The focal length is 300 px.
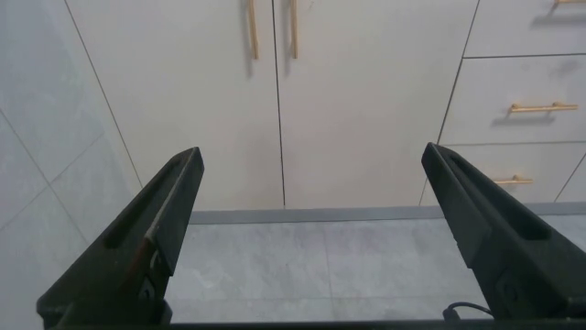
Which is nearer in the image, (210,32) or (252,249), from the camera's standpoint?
(210,32)

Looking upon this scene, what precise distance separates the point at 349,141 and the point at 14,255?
715 millimetres

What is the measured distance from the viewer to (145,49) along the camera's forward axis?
2.073 ft

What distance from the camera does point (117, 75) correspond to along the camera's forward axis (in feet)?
2.182

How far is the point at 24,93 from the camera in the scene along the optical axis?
0.530 metres

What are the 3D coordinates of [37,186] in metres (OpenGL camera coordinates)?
(-0.474, -0.033, -0.555)

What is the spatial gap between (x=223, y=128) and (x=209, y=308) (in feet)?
1.591

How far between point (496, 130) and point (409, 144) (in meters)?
0.223

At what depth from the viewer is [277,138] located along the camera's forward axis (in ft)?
2.527

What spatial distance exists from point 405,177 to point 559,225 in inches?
23.12

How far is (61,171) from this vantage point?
0.612m

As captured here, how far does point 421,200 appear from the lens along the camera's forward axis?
2.953 ft

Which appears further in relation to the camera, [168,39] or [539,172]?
[539,172]

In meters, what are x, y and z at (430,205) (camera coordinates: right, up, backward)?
(0.428, -0.112, -0.906)

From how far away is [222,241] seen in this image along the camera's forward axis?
3.199 ft

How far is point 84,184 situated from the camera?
67.7 centimetres

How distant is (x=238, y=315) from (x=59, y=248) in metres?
0.444

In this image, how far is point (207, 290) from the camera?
0.845 metres

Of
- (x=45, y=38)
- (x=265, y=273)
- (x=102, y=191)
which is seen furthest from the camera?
(x=265, y=273)

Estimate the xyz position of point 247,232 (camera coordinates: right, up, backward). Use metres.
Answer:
(-0.144, -0.212, -1.002)

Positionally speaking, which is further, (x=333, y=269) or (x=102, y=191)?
(x=333, y=269)

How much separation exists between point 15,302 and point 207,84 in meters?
0.535

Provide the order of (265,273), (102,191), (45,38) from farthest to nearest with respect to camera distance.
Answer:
(265,273)
(102,191)
(45,38)
